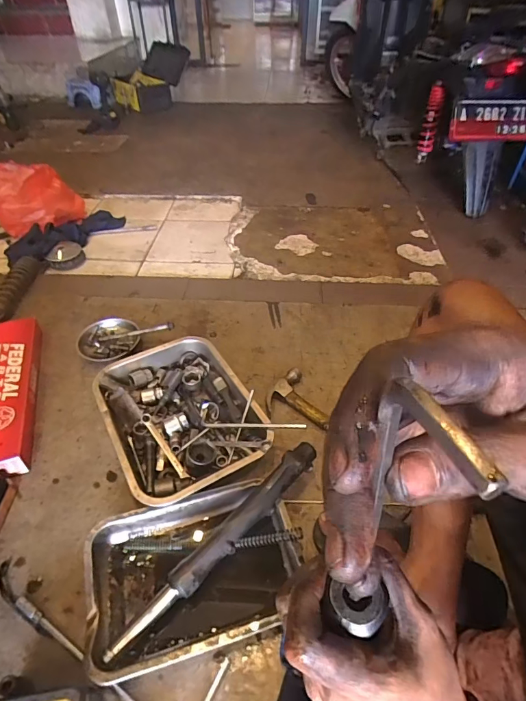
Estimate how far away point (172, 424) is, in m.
0.76
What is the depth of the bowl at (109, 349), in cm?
97.6
